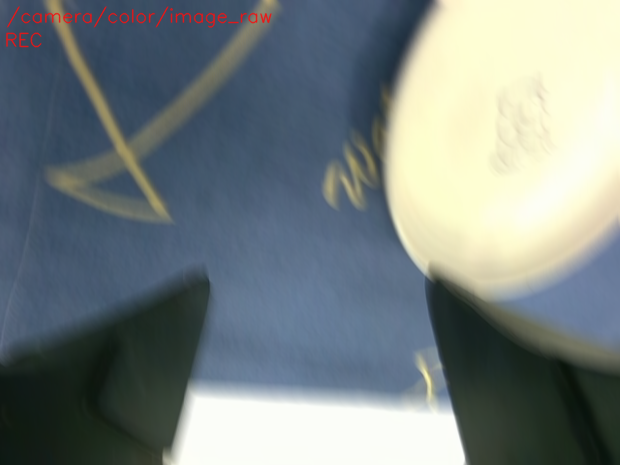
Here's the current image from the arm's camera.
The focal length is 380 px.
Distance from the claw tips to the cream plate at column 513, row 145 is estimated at 15 cm.
